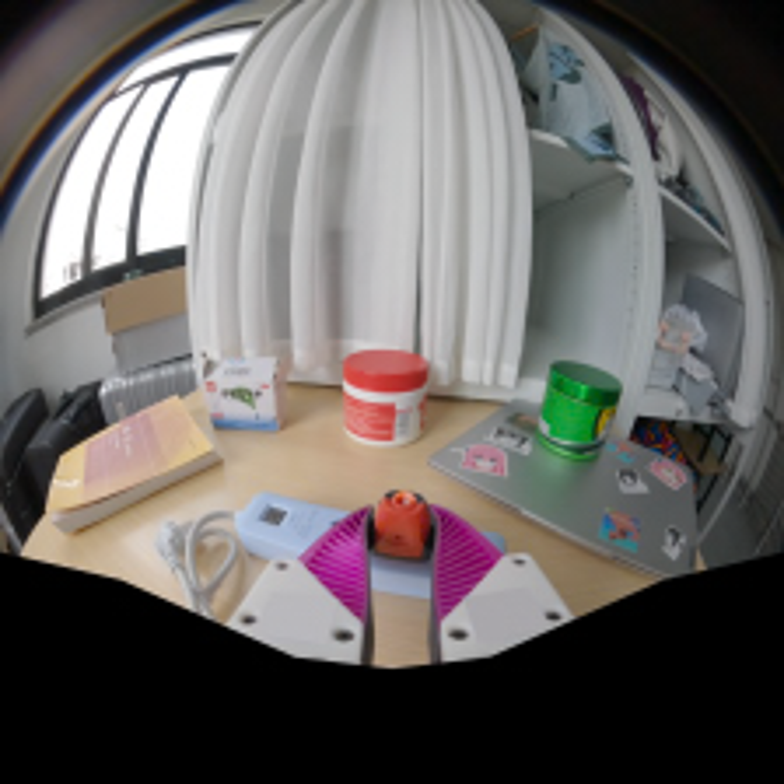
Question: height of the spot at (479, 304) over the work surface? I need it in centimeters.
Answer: 15.1 centimeters

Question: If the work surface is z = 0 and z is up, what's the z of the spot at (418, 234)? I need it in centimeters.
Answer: 23.4 centimeters

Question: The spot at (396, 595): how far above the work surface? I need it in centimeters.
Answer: 0.0 centimeters

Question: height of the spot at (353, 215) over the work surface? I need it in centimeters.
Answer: 26.5 centimeters

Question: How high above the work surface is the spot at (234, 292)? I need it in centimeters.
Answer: 16.6 centimeters

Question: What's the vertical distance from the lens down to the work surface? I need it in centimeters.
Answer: 19.4 centimeters

